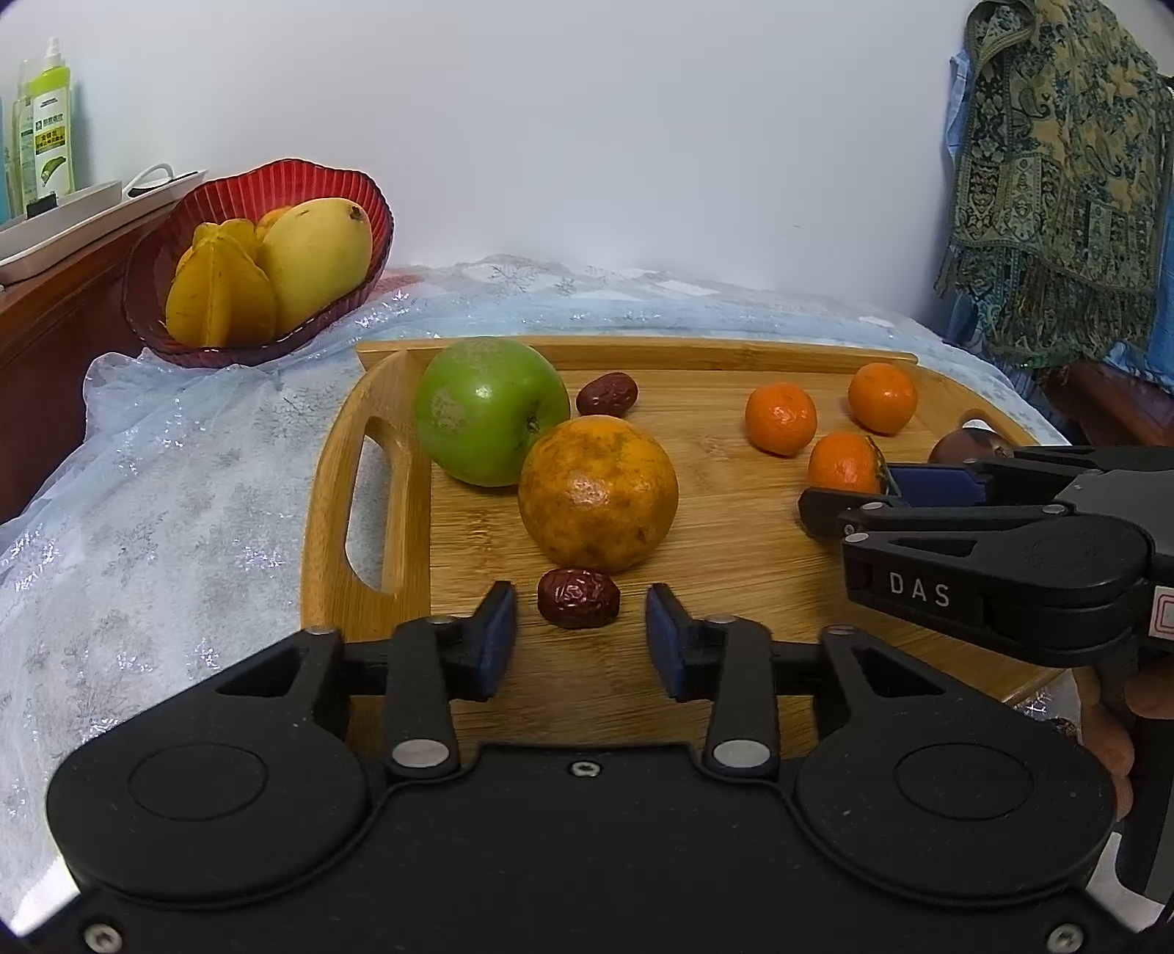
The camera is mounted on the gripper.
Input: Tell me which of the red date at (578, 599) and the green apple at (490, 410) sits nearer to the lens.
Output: the red date
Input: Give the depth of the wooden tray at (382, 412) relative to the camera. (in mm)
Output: roughly 218 mm
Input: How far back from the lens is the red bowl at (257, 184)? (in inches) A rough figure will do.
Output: roughly 14 in
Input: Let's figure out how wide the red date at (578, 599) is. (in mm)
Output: roughly 25 mm
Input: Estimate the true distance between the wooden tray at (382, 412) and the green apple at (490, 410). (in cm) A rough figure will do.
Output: roughly 6 cm
